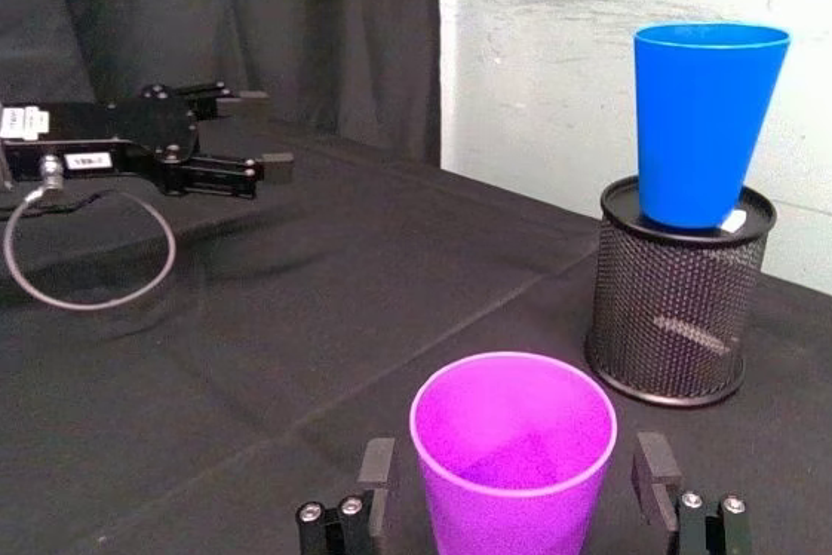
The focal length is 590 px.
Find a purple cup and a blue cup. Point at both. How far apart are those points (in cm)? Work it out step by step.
Purple cup: pixel (513, 431), depth: about 21.3 cm
Blue cup: pixel (705, 77), depth: about 22.7 cm
Difference in the image plane: about 15.3 cm
Depth difference = 22.7 - 21.3 = 1.4 cm
Total distance = sqrt(difference in the image plane^2 + depth difference^2) = sqrt(15.3^2 + 1.4^2) = 15.4 cm
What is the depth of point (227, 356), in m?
0.340
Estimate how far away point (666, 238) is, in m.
0.262
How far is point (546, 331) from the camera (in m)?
0.368
